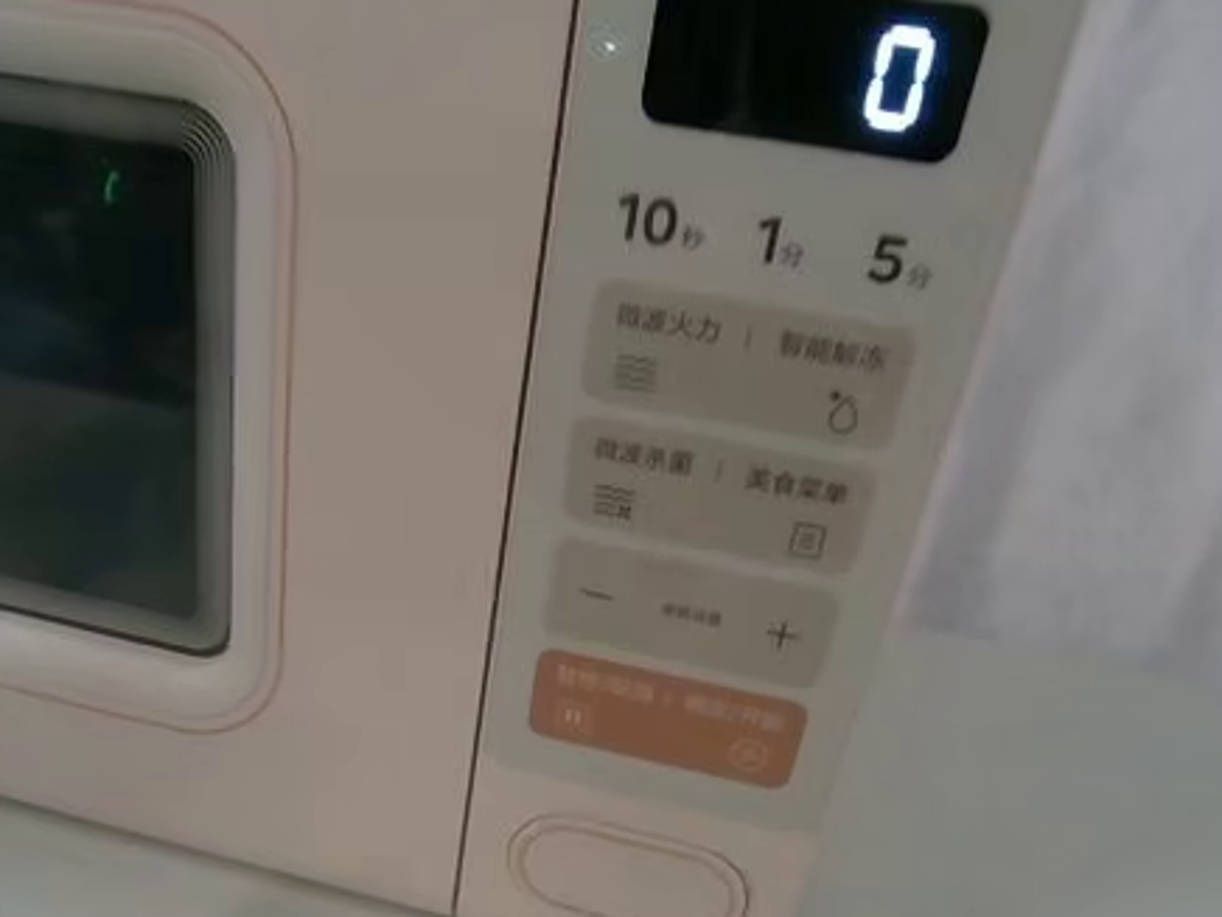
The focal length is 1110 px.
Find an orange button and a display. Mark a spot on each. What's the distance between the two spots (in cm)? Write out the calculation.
Orange button: at (668, 719), depth ≈ 24.0 cm
Display: at (811, 68), depth ≈ 17.9 cm
Difference across the image ≈ 11.3 cm
Depth difference = 24.0 − 17.9 = 6.1 cm
Total distance = √(difference across the image² + depth difference²) = √(11.3² + 6.1²) = 12.8 cm
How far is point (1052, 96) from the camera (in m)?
0.174
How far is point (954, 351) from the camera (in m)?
0.194
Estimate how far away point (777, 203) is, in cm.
18.9
